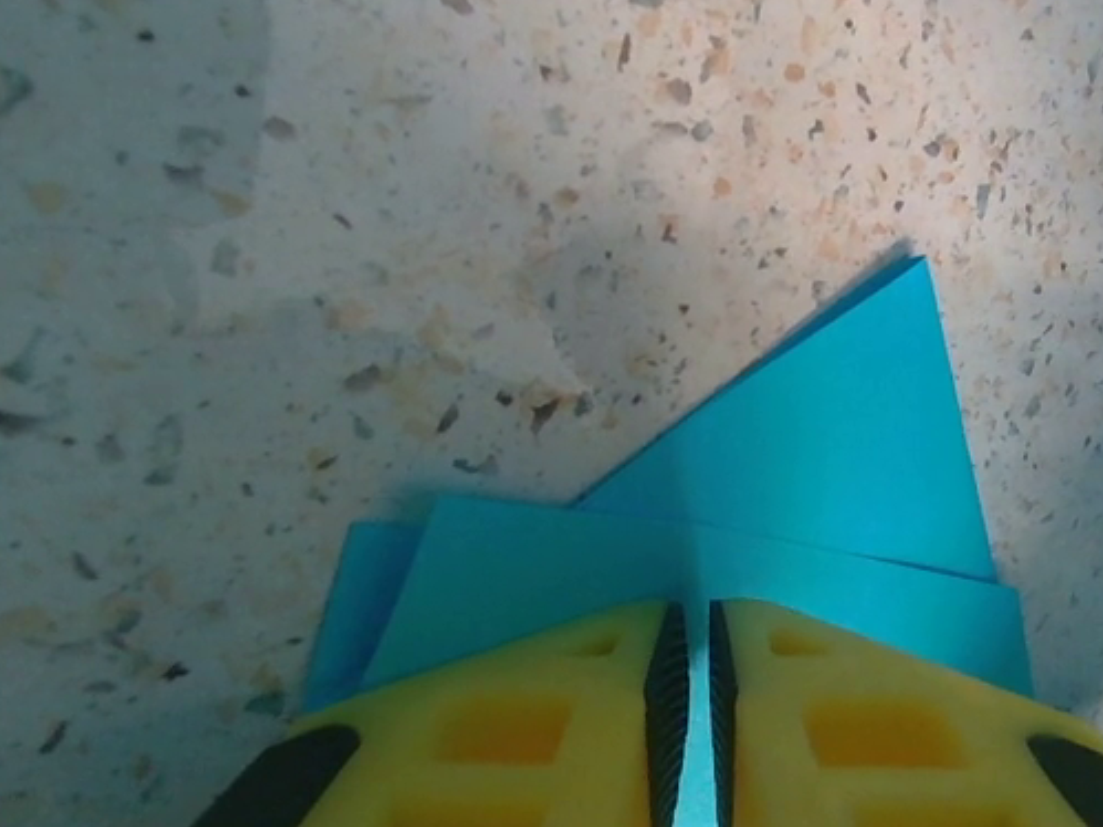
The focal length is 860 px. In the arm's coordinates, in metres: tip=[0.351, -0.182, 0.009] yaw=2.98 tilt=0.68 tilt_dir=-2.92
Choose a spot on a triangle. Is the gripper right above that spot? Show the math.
Triangle: at (836, 456)
Spot straight below the gripper: (690, 637)
Offset right in the picture: about 0.022 m
Offset up in the picture: about 0.017 m
Picture right, in the arm's axes = (cos(yaw), sin(yaw)) = (cos(2.98), sin(2.98)) = (-0.987, 0.161)
Picture up, in the arm's axes = (-sin(yaw), cos(yaw)) = (-0.161, -0.987)
Move = offset right * picture right + offset up * picture up = 0.022 * (-0.987, 0.161) + 0.017 * (-0.161, -0.987) = (-0.024, -0.013) m
Goal = tip + move = (0.351, -0.182) + (-0.024, -0.013) = (0.327, -0.195) m
Distance to move = sqrt((-0.024)^2 + (-0.013)^2) = 0.027 m
Lined up (within 0.02 m)? 0.027 >= 0.02, so no
